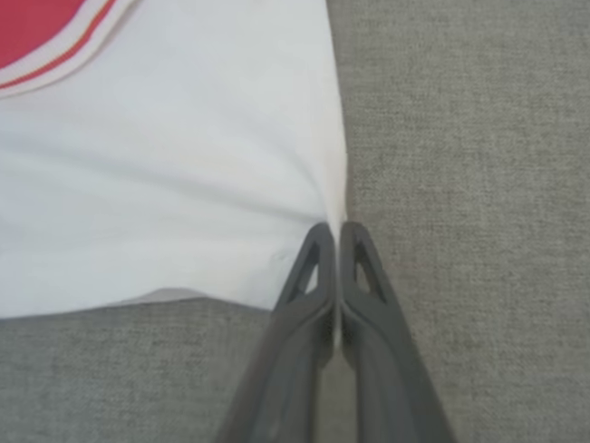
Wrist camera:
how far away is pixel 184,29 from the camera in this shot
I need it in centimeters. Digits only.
14.7
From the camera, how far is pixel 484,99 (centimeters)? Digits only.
12.6
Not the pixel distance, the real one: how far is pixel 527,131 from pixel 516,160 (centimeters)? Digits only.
1.0
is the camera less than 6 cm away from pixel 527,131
no
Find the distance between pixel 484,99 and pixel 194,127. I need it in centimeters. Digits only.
8.8
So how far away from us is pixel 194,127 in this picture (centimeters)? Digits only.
13.5
